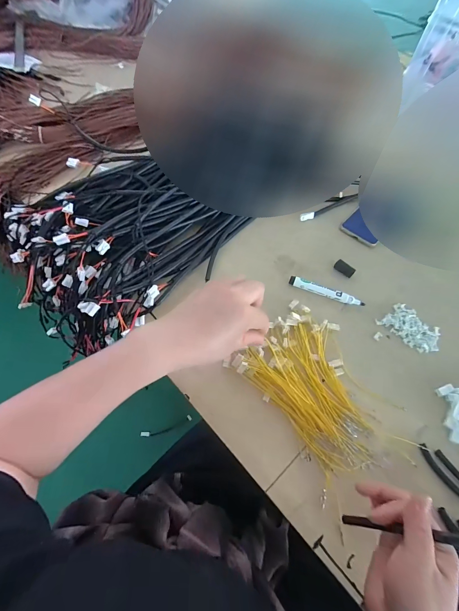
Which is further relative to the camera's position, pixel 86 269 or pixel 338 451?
pixel 86 269

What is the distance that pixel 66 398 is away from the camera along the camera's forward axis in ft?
0.86

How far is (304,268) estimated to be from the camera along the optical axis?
50.7 centimetres

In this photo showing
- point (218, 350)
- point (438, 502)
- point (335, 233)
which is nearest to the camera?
point (218, 350)

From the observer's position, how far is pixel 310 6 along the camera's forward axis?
0.72m

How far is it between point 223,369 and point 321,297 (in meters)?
0.21

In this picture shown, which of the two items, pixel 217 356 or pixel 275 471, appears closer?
pixel 217 356

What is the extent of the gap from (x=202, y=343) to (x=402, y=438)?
12.28 inches

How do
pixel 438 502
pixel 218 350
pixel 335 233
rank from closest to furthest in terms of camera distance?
pixel 218 350
pixel 438 502
pixel 335 233

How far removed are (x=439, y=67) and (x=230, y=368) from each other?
81.0 centimetres

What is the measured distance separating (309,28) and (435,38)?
28.3 cm

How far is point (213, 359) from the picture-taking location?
0.28m

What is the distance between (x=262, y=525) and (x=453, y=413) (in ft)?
1.05

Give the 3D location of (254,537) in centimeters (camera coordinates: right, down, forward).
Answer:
(3.4, 31.8, 39.4)

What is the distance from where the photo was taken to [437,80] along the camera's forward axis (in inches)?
25.49

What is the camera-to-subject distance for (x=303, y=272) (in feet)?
1.65

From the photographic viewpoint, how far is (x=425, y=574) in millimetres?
228

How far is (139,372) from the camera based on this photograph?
0.827 feet

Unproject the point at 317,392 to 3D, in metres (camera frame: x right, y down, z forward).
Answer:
(0.121, 0.120, 0.396)

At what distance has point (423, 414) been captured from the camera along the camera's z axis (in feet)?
1.29

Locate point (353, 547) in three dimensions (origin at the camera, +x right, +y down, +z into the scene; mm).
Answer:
(138, 271, 322)

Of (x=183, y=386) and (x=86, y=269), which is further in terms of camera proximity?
(x=86, y=269)

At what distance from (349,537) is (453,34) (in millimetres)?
944
